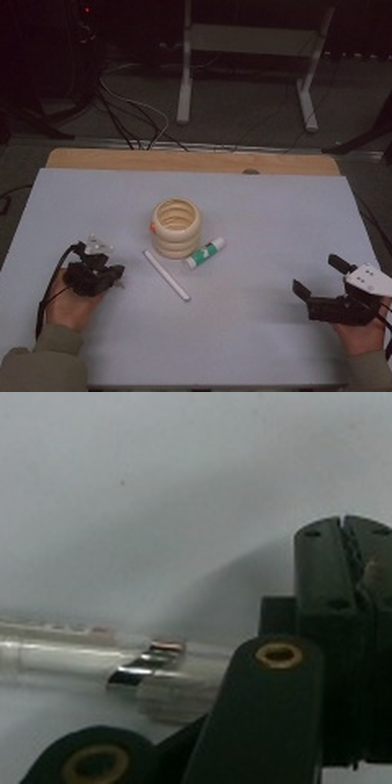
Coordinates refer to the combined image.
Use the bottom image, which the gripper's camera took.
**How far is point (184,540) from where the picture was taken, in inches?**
4.9

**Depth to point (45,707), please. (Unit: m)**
0.115

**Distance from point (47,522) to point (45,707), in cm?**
3.9

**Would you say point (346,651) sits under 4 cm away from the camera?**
no

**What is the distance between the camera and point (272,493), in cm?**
12.6

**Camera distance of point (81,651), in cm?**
11.2

